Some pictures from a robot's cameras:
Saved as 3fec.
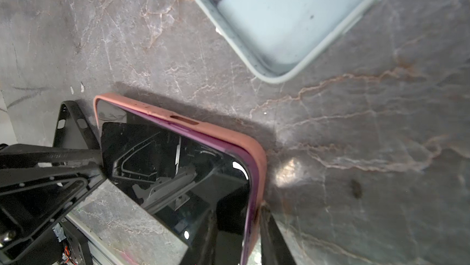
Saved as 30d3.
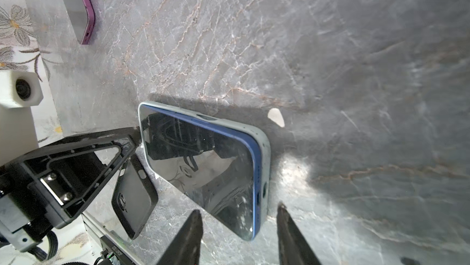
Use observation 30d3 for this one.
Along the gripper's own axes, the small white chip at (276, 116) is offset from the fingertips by 25 millimeters to the right, 36 millimeters up and 38 millimeters forward.
